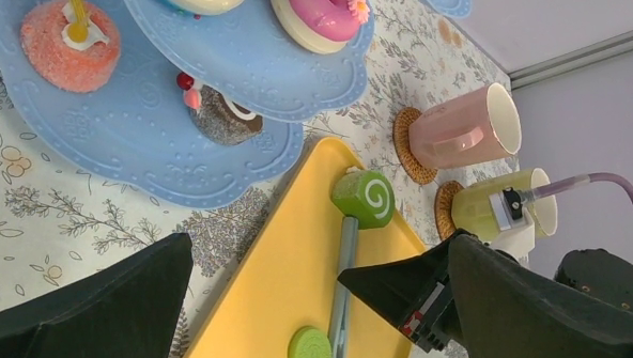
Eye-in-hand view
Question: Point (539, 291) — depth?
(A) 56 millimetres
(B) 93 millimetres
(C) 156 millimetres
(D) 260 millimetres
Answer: B

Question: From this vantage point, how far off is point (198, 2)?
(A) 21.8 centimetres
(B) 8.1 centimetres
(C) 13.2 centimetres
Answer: A

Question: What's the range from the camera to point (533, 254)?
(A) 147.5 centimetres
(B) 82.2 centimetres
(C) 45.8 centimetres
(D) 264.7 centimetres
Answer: B

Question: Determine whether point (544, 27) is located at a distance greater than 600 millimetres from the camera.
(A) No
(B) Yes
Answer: B

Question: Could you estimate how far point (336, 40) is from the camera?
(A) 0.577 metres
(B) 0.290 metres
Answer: B

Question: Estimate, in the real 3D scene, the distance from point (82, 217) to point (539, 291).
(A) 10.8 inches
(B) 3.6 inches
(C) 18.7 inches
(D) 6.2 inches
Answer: A

